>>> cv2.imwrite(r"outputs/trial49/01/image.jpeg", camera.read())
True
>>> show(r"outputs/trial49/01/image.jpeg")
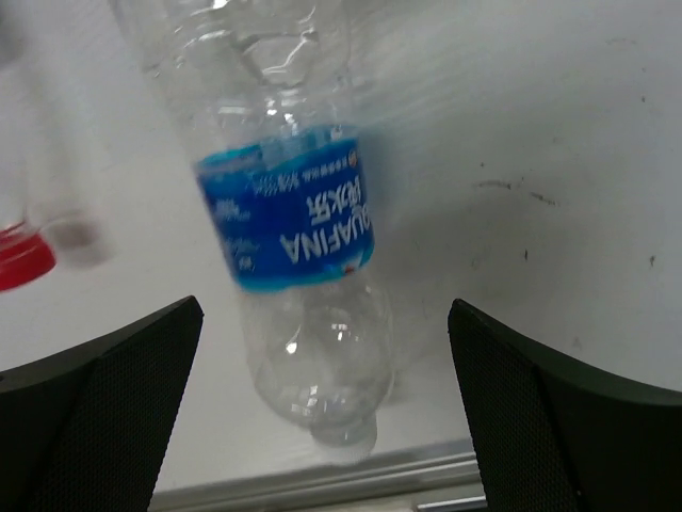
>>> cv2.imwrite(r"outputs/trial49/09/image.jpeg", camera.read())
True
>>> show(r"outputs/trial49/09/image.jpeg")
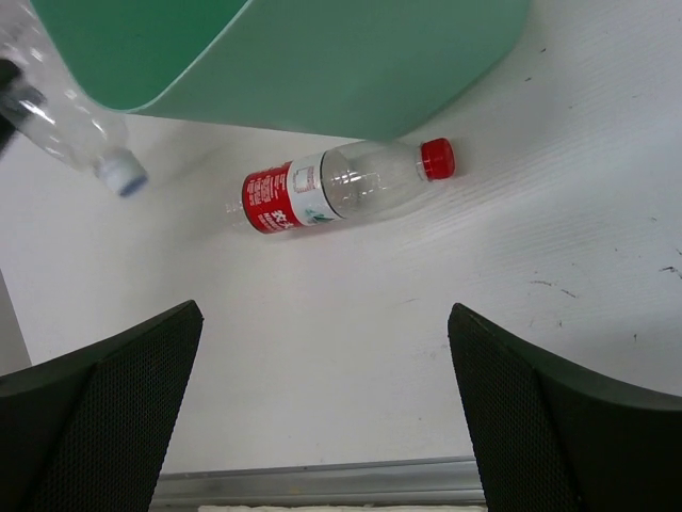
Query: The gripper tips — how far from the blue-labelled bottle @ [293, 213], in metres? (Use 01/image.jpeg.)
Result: The blue-labelled bottle @ [293, 213] is 0.040 m away.
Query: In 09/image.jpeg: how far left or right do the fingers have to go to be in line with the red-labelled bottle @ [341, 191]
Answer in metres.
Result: Should be 0.005 m right.
